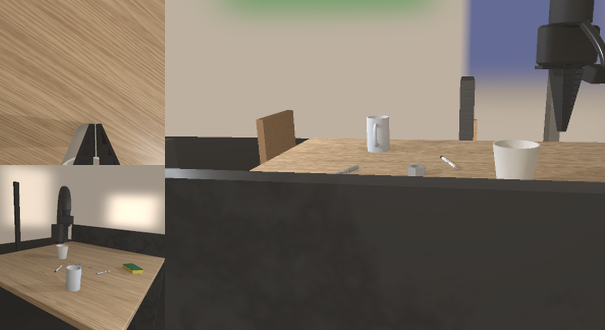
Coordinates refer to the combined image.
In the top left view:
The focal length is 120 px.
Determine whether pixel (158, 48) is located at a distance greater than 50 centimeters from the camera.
No.
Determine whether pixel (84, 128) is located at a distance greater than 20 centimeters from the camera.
Yes.
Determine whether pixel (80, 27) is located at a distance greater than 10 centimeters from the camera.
Yes.
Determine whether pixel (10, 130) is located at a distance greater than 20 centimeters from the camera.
Yes.
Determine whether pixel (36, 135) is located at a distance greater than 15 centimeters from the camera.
Yes.
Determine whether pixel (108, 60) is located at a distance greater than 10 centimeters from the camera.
Yes.
